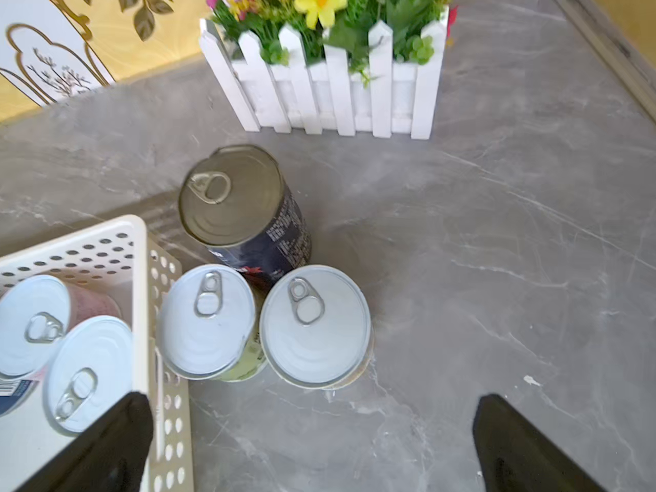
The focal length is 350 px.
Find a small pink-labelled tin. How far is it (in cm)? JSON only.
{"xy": [40, 309], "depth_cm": 27.7}
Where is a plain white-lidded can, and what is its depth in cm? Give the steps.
Position in the image: (317, 333)
Endpoints: (260, 326), (371, 326)
Apparent size = 371 − 260 = 111 px
Actual size ≈ 7.4 cm
Distance from the camera = focal length × actual size ÷ apparent size = 350 × 7.4 ÷ 111 = 23.3 cm
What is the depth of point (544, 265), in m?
0.279
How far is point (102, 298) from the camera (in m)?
0.315
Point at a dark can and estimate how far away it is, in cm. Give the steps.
Position in the image: (239, 209)
Endpoints: (204, 245), (288, 188)
Apparent size = √((288 − 204)² + (245 − 188)²) = 102 px
Actual size ≈ 6.4 cm
Distance from the camera = focal length × actual size ÷ apparent size = 350 × 6.4 ÷ 102 = 22.0 cm
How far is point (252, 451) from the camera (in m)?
0.259
